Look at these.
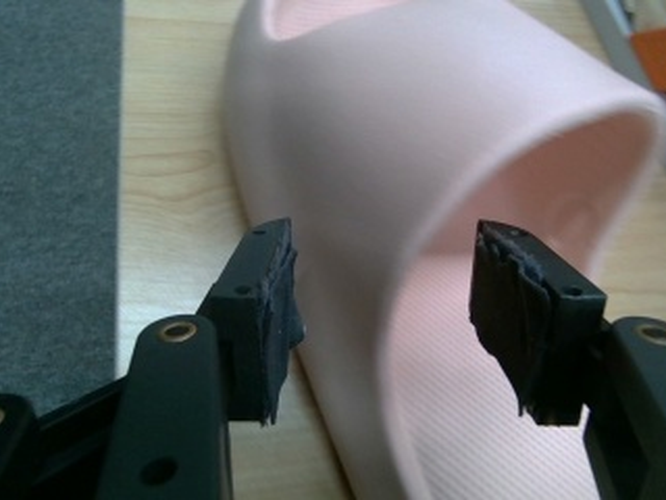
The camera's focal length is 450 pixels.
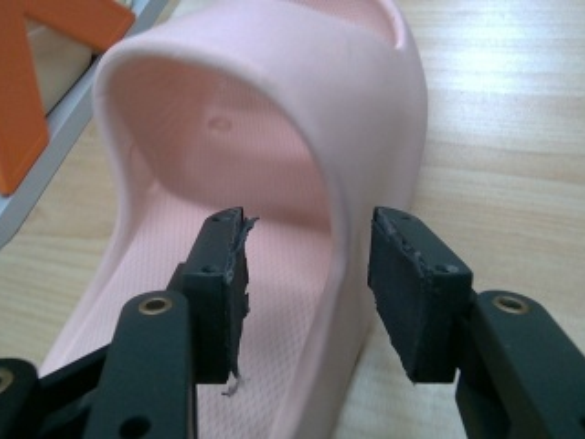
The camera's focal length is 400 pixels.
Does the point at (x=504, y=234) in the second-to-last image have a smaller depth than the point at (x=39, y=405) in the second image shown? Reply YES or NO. NO
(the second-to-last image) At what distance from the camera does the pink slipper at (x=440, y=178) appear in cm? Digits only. 10
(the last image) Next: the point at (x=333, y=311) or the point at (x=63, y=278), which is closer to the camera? point at (x=333, y=311)
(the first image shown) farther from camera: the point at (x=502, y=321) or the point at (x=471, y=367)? point at (x=471, y=367)
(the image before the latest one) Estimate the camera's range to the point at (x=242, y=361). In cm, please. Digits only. 8
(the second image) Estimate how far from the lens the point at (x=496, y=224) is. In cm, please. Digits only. 15
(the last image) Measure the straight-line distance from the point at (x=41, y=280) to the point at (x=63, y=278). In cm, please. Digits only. 1
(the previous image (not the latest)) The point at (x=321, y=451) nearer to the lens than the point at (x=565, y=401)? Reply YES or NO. NO
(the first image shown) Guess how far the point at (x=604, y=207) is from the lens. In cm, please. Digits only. 14
